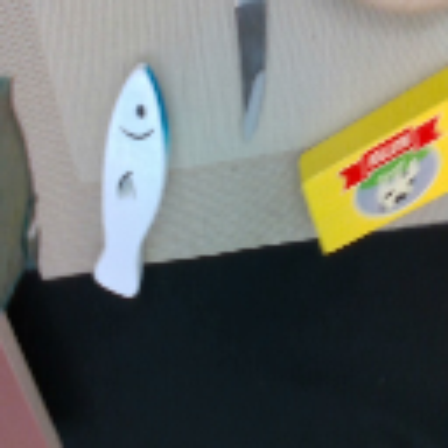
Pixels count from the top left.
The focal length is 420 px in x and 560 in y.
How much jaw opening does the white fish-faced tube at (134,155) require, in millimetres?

30 millimetres

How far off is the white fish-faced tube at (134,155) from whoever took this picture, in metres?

0.216 metres

